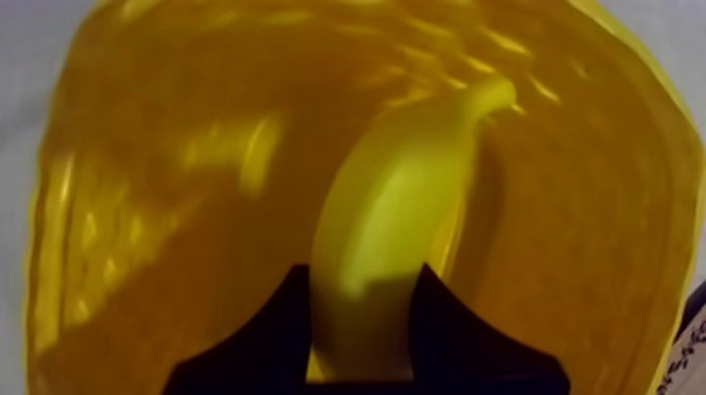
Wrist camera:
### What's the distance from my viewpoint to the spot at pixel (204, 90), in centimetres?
Around 13.9 centimetres

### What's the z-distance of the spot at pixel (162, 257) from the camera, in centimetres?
Around 15.2 centimetres

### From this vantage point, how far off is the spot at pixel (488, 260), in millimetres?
Around 180 millimetres

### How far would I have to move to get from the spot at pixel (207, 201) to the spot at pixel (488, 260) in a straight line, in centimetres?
Around 12.9 centimetres

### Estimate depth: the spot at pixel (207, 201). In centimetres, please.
Around 16.7 centimetres

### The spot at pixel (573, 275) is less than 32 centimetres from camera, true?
Yep

